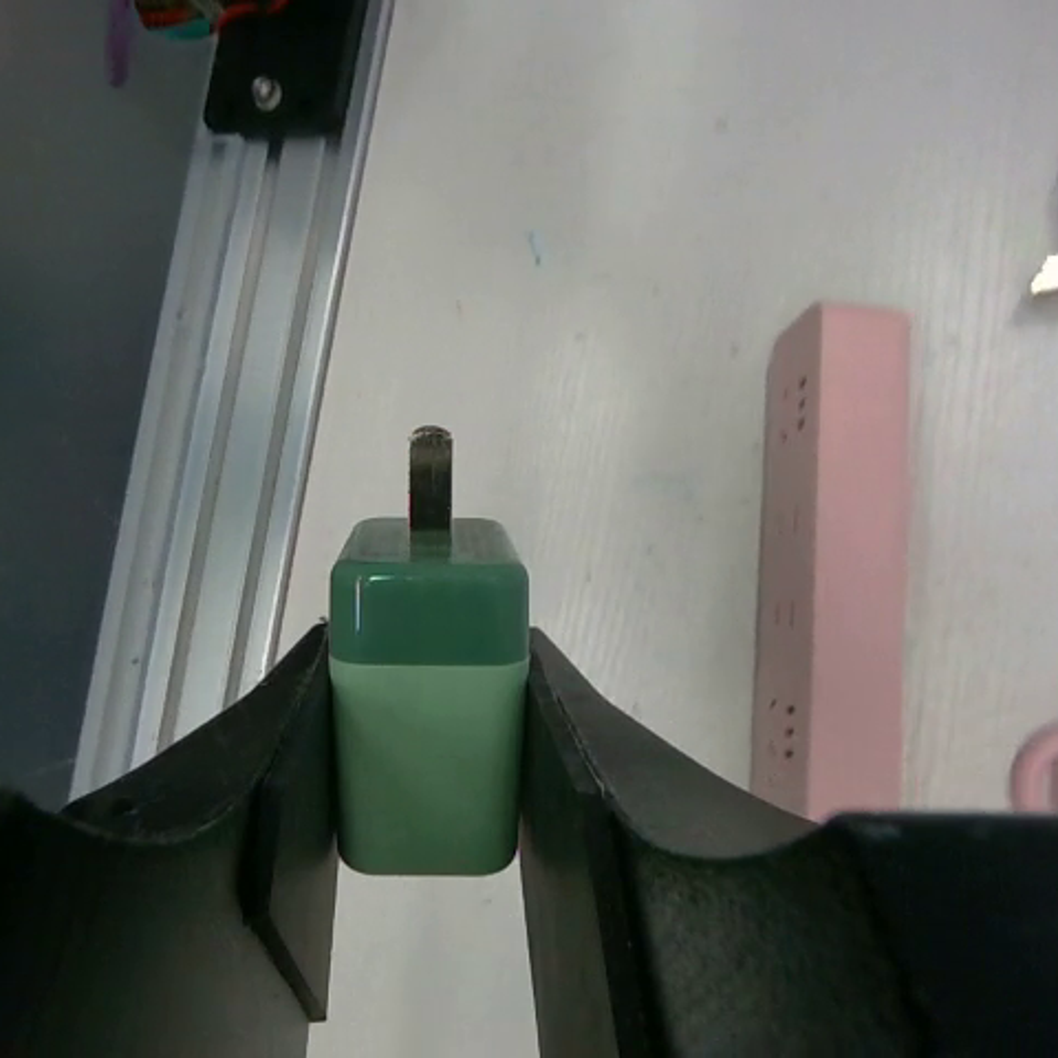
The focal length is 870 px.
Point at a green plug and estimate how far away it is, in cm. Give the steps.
Position in the image: (428, 622)
Opposite edges: (428, 428), (428, 873)
Span in pixels = 873 - 428 = 445 px
Physical span ≈ 6.1 cm
Depth = focal length · physical span / span in pixels = 870 · 6.1 / 445 = 11.9 cm
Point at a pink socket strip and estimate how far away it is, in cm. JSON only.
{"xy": [829, 633], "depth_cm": 23.9}
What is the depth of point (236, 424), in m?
0.38
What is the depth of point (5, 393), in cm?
43.3
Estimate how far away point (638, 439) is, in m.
0.31
